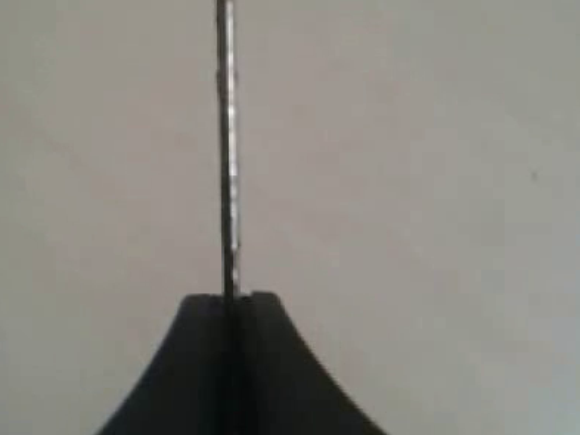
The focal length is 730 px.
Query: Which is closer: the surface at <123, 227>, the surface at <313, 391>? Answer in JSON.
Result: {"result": "surface at <313, 391>"}
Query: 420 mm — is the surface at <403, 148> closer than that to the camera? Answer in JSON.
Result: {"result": true}
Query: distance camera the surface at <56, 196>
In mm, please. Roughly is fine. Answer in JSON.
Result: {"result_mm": 186}
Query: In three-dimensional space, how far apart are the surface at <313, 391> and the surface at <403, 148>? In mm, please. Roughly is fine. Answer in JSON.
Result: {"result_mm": 125}
